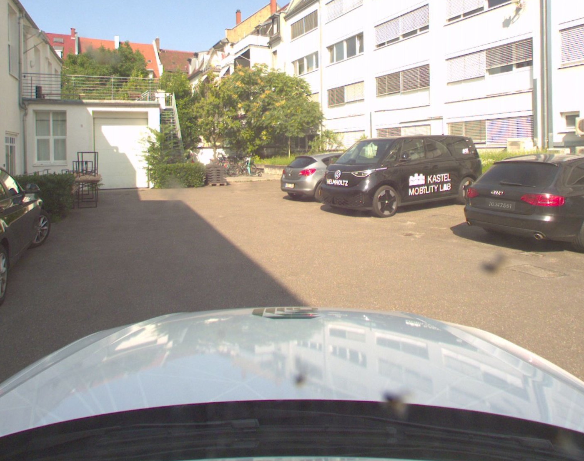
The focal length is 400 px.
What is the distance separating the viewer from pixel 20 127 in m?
16.4

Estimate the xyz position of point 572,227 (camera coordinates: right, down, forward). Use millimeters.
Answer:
(3953, -67, 5917)

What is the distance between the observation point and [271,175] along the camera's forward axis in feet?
76.6

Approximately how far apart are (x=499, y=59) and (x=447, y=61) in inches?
101

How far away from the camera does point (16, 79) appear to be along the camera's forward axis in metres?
15.6

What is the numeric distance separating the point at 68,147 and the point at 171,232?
41.7 ft

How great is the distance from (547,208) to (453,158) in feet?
16.4

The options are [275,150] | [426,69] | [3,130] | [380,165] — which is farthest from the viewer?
[275,150]

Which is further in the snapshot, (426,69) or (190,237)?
(426,69)

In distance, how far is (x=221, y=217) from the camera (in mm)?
9543

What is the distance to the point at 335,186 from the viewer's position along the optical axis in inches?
383

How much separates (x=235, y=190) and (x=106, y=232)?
933cm

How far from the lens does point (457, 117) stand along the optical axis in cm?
1889

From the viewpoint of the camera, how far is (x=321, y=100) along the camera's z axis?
2864 cm

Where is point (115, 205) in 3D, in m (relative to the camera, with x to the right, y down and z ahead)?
(-5.16, -0.72, 11.71)

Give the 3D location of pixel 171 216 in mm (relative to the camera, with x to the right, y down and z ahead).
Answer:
(-2899, -344, 9692)

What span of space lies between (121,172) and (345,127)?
14567 millimetres

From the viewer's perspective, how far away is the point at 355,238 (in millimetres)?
7218

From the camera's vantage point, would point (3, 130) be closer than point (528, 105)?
Yes

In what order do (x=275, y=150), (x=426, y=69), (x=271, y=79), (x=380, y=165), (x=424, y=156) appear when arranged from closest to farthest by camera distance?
1. (x=380, y=165)
2. (x=424, y=156)
3. (x=426, y=69)
4. (x=271, y=79)
5. (x=275, y=150)

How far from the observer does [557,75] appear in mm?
14668

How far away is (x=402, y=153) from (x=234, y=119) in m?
19.7

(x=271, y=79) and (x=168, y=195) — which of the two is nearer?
(x=168, y=195)
